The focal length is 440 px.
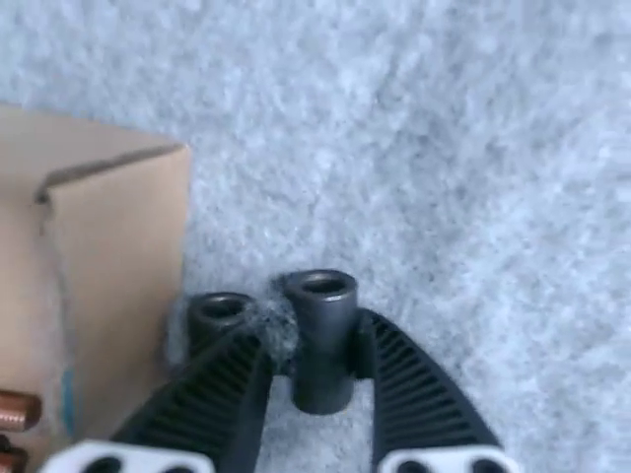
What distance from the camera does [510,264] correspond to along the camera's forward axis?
0.119 metres

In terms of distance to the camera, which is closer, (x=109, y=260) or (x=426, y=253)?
(x=109, y=260)

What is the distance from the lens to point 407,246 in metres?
0.123

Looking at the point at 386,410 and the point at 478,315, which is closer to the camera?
the point at 386,410

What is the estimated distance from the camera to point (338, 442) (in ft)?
0.471

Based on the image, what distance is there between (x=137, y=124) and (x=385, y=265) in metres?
0.082

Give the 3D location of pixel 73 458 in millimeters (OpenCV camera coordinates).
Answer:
(-40, 35, 70)

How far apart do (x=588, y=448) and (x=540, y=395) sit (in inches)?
0.93

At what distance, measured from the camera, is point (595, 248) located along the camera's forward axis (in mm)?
114

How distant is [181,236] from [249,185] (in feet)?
0.086

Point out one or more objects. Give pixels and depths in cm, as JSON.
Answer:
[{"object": "upright black sleeve", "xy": [321, 301], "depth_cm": 10.8}, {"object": "cardboard box", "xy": [116, 237], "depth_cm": 10.0}]

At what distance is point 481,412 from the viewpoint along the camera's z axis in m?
0.133

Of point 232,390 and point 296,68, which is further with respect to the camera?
point 296,68

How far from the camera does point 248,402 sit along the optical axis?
0.092 meters

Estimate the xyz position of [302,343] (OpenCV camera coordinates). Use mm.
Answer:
(-6, 27, 113)

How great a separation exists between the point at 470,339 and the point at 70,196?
4.14 inches

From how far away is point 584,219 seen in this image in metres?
0.113

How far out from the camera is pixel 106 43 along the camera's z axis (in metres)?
0.123
